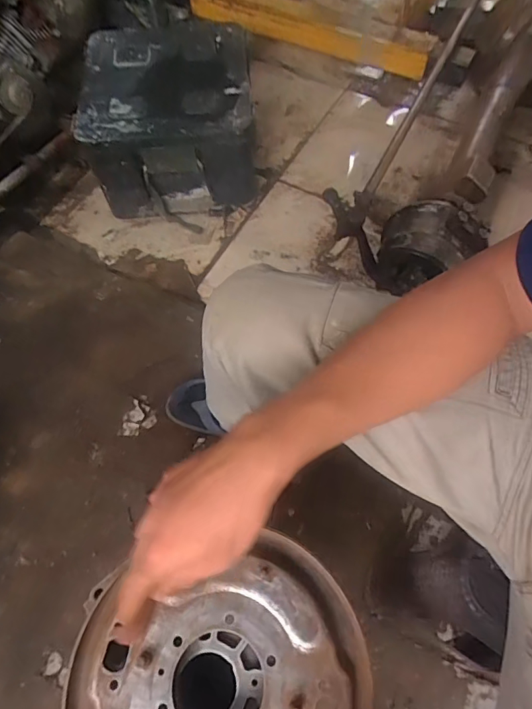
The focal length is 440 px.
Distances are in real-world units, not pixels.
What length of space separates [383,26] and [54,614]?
1368mm

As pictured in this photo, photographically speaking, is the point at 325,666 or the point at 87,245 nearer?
the point at 325,666

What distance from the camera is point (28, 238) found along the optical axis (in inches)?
40.47

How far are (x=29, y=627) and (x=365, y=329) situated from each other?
0.744m

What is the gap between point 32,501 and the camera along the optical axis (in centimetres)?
78.8

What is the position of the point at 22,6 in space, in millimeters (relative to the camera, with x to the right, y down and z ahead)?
(-483, -691, 880)

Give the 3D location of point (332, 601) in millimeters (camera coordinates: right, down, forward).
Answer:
(71, 268, 473)

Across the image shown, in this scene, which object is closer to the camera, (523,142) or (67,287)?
(67,287)

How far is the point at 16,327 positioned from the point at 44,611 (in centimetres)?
55.9

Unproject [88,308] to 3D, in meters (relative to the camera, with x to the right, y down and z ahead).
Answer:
(-0.382, -0.100, 0.949)

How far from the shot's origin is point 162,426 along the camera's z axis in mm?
843

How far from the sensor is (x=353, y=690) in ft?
1.421

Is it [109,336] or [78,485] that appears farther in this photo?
[109,336]

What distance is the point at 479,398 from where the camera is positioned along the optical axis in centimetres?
35.6

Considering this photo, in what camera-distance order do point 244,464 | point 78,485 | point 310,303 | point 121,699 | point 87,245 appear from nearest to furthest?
1. point 244,464
2. point 310,303
3. point 121,699
4. point 78,485
5. point 87,245

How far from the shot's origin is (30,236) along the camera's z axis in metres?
1.031

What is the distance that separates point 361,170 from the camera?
43.87 inches

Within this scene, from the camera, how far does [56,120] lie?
3.645 ft

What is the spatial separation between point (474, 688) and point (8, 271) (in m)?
1.178

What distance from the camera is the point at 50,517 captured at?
2.545 feet

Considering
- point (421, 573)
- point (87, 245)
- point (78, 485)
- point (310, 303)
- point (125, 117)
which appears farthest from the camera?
point (87, 245)

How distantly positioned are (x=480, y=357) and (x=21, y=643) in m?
0.804

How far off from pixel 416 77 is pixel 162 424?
104.2 centimetres
